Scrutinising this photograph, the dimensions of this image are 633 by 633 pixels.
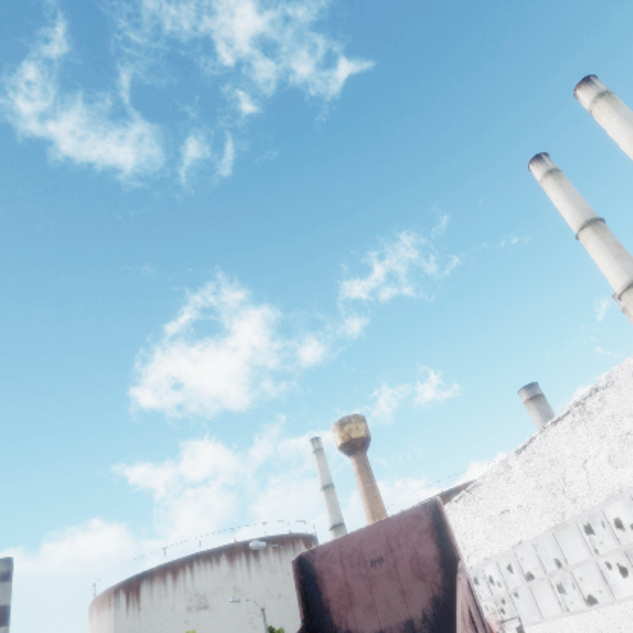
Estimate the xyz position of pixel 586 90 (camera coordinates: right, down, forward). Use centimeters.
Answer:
(2062, -1717, 3422)

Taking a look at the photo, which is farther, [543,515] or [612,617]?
[543,515]

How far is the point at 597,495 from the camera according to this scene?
13612 millimetres

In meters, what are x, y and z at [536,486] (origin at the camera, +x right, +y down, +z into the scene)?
(7.75, 5.89, 16.13)

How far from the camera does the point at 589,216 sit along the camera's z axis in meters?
35.4

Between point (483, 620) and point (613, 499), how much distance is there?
8.01 meters

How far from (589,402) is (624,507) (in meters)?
22.4

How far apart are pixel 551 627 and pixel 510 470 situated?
524 centimetres

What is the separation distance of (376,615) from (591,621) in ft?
33.4

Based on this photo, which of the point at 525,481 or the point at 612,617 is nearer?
the point at 612,617

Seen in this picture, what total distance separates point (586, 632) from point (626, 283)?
25.5 meters

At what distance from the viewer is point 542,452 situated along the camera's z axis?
618 inches

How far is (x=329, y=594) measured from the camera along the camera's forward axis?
362 inches

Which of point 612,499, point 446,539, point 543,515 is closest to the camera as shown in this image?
point 446,539

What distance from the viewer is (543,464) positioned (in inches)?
618

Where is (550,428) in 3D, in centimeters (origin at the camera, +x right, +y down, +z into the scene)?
(782, 369, 1527)

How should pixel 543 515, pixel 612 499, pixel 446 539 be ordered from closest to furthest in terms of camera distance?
pixel 446 539 < pixel 612 499 < pixel 543 515

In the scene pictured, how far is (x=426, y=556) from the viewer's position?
8.78m

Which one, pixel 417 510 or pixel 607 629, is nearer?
pixel 417 510

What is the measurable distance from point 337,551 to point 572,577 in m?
10.3

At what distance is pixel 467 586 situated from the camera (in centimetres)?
790

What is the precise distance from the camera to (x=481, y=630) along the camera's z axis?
732cm

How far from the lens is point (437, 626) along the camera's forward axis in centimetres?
816
